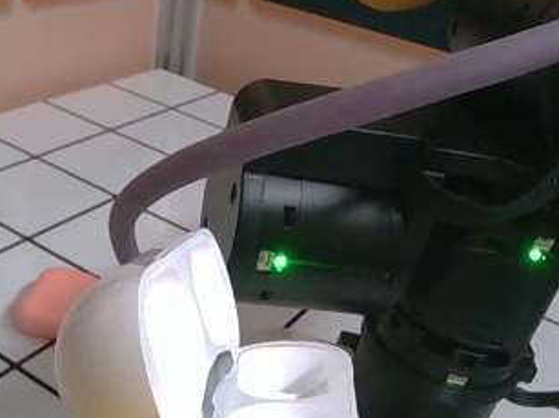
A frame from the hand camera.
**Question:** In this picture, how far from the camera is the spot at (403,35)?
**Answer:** roughly 0.811 meters

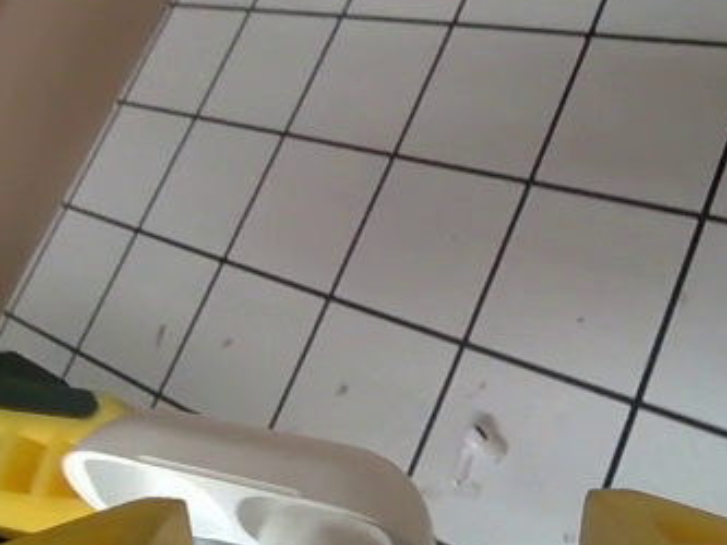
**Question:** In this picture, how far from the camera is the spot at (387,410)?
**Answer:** roughly 0.486 meters

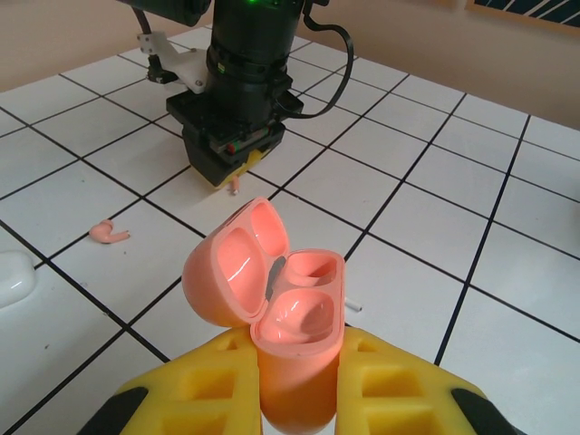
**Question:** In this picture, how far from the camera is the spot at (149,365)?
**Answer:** roughly 0.245 meters

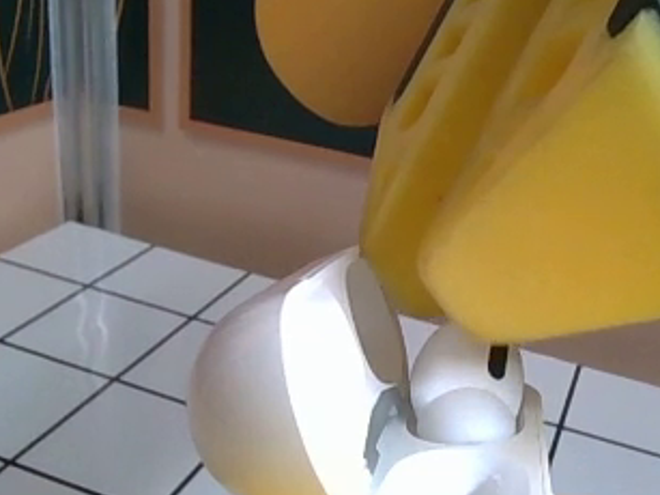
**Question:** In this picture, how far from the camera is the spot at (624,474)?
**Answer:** roughly 0.551 meters

